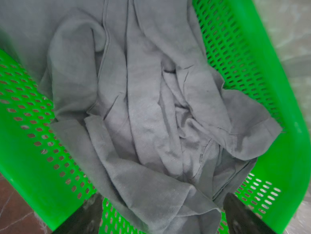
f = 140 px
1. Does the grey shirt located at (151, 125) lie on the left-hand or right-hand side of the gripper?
left
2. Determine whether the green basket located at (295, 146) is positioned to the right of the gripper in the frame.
Yes.
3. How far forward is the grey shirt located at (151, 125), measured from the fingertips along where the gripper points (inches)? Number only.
4.1
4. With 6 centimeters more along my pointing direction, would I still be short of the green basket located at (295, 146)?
Yes.
